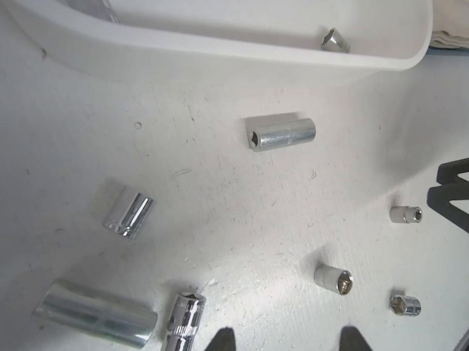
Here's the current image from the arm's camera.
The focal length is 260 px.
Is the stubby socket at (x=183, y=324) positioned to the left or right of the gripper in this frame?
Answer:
left
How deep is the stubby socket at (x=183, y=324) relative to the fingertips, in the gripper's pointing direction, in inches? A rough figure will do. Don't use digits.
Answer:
one inch
